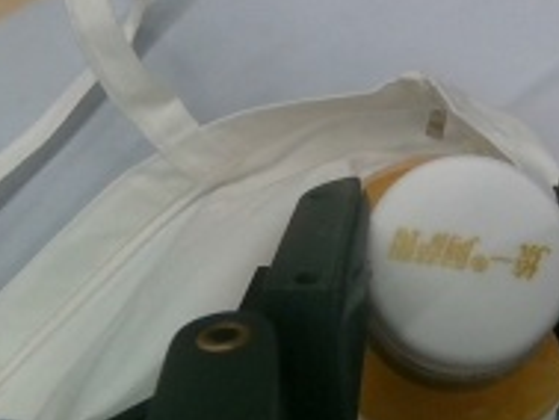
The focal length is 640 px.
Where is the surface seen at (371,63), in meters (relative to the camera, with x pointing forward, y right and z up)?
(0.369, 0.054, 0.085)

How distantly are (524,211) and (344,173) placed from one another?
0.184m

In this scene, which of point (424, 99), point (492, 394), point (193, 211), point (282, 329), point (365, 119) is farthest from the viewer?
point (193, 211)

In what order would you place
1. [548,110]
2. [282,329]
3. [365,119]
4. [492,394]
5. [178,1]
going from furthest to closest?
[178,1] → [548,110] → [365,119] → [492,394] → [282,329]

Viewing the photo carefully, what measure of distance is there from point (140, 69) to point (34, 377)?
157 mm

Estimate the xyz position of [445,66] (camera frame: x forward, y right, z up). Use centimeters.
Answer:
(36.0, 9.6, 8.3)

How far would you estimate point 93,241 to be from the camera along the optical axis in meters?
0.332

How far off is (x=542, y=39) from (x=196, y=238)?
0.742 ft

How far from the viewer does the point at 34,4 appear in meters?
0.414

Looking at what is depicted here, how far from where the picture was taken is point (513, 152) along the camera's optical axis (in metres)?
0.255

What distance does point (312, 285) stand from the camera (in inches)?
2.97

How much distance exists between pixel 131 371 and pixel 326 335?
222 mm

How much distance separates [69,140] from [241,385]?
13.68 inches

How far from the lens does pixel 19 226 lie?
382mm

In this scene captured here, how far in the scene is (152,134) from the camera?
0.306 metres

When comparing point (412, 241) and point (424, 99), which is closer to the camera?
point (412, 241)

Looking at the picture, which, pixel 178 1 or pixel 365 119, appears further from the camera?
pixel 178 1

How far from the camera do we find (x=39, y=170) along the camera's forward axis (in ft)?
1.270

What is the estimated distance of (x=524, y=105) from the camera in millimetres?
345

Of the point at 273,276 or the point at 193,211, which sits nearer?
the point at 273,276

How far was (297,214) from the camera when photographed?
9.6 centimetres

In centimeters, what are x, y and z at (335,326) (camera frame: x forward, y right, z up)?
(7.4, 0.7, -1.3)

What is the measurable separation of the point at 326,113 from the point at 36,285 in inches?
6.42
